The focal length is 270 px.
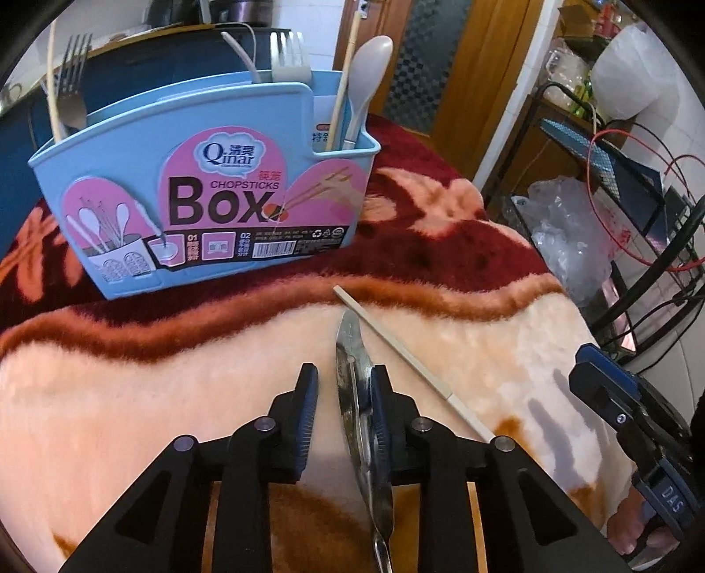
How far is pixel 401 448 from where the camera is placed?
0.07m

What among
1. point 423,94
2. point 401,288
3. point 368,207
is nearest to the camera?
point 401,288

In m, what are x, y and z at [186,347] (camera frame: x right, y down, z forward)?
(-0.081, 0.023, 0.120)

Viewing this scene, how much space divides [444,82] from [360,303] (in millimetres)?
1350

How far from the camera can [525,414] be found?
128 mm

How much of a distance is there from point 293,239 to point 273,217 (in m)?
0.02

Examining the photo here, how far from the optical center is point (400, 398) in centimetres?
9.4

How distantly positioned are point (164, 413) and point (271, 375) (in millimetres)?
58

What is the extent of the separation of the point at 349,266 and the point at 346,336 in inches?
2.05

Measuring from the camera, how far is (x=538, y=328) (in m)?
0.17

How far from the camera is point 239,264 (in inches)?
5.91

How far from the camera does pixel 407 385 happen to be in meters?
0.13

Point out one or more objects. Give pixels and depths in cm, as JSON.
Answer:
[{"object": "single chopstick", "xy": [410, 357], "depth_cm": 14.0}, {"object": "metal knife", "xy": [352, 375], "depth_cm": 12.1}]

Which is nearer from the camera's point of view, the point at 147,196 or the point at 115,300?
the point at 147,196

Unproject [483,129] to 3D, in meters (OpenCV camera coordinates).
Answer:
(0.690, -0.867, 1.040)

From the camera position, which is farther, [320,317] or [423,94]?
[423,94]

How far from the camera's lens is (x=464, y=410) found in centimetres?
12.7

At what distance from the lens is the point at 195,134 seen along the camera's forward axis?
3.21 inches
